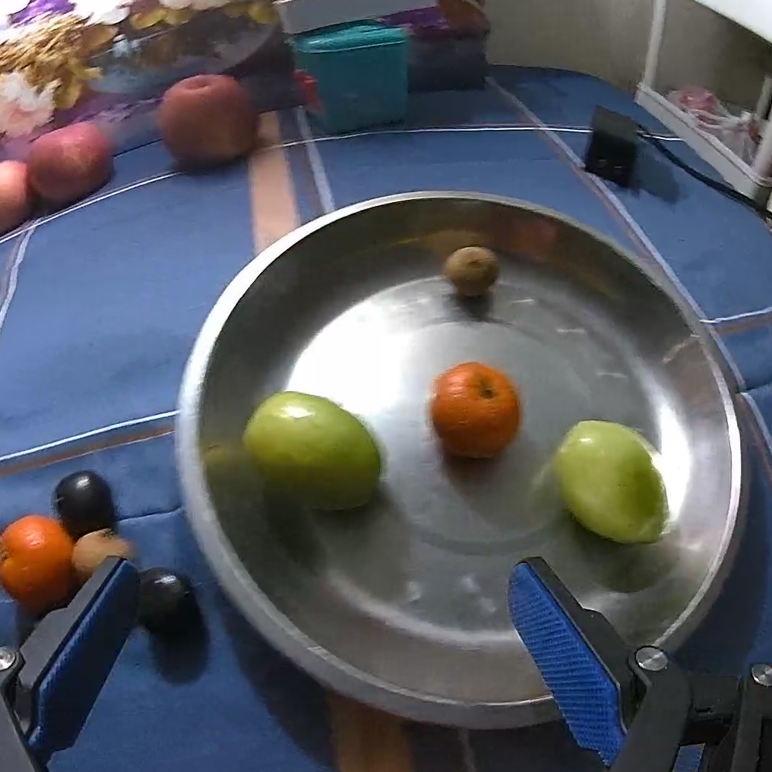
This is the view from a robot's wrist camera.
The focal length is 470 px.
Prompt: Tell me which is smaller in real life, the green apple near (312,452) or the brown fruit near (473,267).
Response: The brown fruit

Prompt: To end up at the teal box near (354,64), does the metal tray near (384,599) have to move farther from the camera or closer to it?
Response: Farther

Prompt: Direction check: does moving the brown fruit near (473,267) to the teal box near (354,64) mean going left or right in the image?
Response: Left

